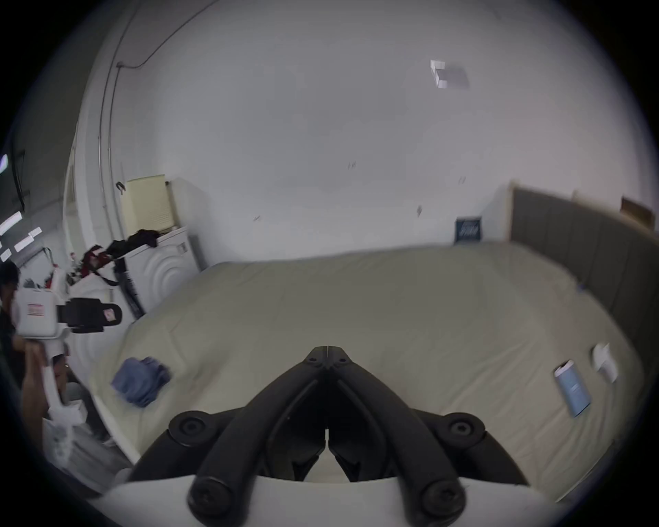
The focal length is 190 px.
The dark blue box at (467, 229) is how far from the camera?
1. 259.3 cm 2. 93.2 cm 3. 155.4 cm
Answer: 2
